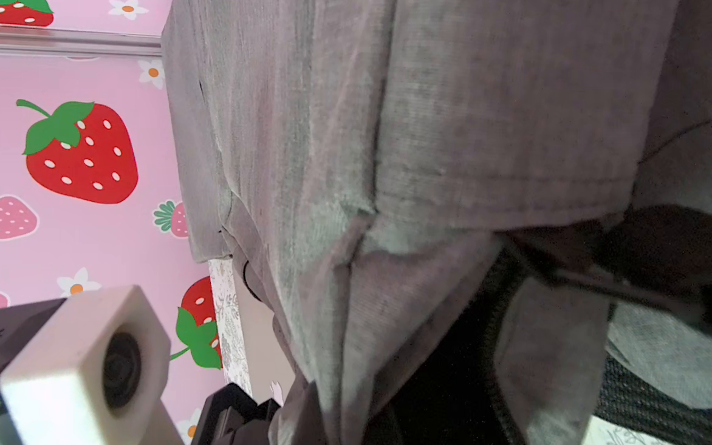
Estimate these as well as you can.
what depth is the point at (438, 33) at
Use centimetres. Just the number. 6.1
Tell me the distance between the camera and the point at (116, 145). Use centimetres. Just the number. 74.1
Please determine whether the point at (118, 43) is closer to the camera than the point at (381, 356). no
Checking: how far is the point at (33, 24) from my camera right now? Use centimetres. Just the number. 64.3
